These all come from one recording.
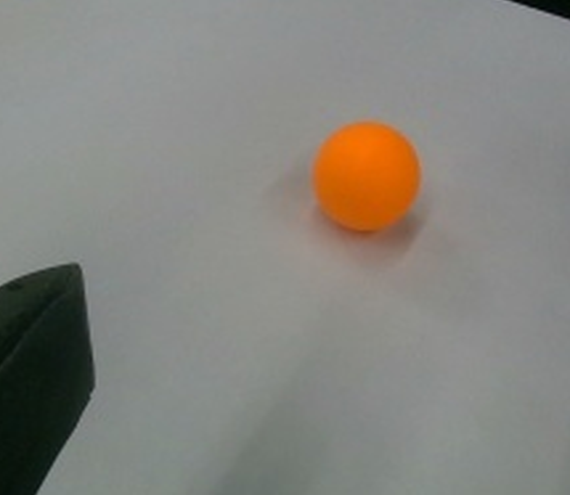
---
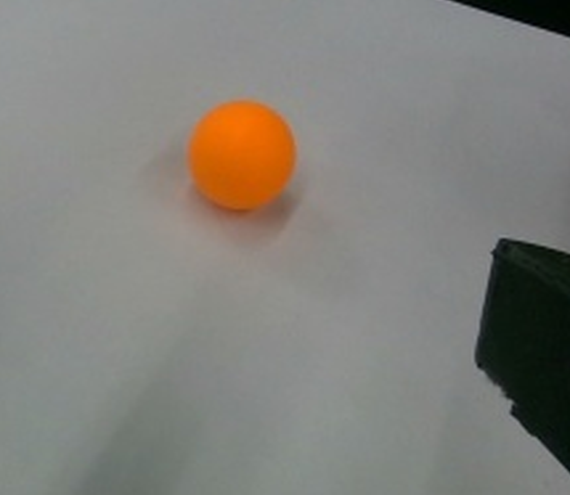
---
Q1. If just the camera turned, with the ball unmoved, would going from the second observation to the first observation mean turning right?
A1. no

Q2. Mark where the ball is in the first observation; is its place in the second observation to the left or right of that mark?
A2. left

